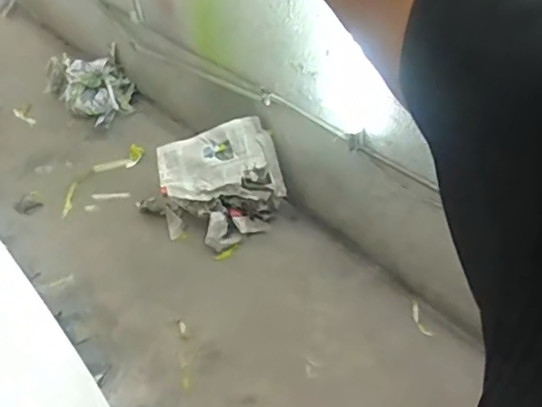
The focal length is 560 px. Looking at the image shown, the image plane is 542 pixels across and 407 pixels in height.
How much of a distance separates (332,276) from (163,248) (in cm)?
61.2

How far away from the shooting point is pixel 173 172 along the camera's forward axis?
1966mm

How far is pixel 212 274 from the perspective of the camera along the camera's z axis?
77.95 inches

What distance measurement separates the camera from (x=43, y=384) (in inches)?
27.30

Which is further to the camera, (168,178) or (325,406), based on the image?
(168,178)

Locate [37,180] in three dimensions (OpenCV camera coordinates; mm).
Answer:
(-1089, -108, 2633)

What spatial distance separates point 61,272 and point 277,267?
2.635 feet

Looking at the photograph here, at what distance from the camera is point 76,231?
227.9cm

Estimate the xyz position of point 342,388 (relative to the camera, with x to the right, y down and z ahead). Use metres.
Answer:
(0.202, 0.519, 1.584)

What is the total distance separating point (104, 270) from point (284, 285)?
659mm

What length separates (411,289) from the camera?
1.786 metres

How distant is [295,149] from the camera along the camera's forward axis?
183.1 centimetres

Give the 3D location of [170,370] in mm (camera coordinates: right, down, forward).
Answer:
(-291, 484, 1639)

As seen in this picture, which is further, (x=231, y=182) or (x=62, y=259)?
(x=62, y=259)

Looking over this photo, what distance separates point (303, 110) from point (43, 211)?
1.285 meters

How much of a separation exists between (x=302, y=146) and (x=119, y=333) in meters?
0.865

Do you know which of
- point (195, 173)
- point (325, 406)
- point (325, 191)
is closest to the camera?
point (325, 406)

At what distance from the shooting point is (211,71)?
2060mm

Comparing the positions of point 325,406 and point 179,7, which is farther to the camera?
point 179,7

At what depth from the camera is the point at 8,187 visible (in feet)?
7.924

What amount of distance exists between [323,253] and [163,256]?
0.572 metres

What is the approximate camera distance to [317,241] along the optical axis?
1984mm

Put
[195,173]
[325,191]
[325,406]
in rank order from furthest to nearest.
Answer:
[195,173] → [325,191] → [325,406]
